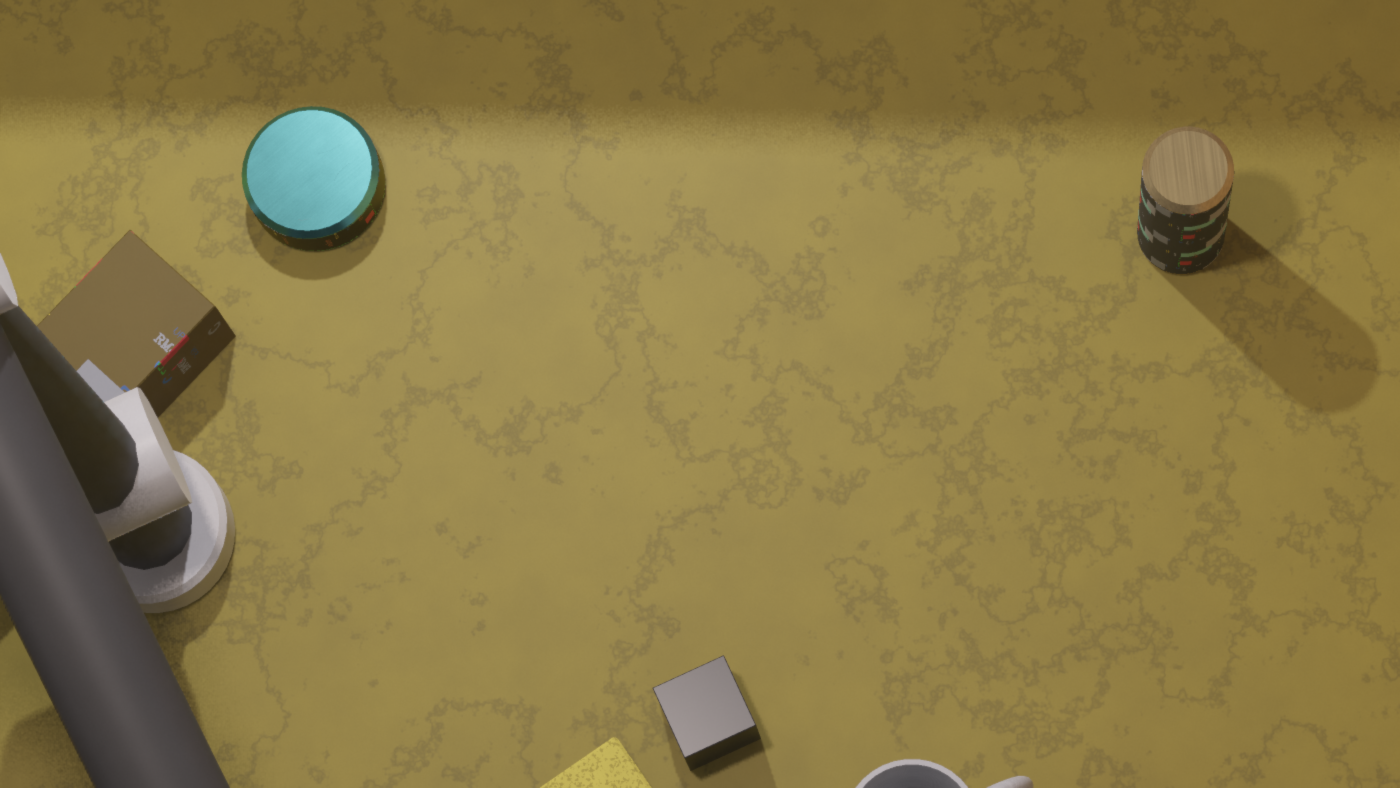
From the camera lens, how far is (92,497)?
7.803 feet

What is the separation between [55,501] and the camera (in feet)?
6.518

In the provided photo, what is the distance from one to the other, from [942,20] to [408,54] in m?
0.333

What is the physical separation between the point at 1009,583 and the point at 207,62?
1.970ft

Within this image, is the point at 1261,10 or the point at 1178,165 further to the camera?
the point at 1261,10

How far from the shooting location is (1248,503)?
255.5 cm

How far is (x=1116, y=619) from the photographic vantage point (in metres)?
2.544

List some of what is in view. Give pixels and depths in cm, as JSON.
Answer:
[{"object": "can", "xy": [1184, 199], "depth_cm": 246.6}]

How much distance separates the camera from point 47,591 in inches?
78.04

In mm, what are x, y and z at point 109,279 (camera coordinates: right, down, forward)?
(-355, -69, 2572)

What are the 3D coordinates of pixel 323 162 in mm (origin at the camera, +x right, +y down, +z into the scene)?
(-230, -142, 2617)

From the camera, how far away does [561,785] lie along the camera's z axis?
2.519 metres

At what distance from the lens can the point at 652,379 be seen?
260.3cm

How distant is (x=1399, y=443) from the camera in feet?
8.391

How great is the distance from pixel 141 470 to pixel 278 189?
0.887 feet

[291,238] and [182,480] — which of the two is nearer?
[182,480]

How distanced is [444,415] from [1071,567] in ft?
1.286
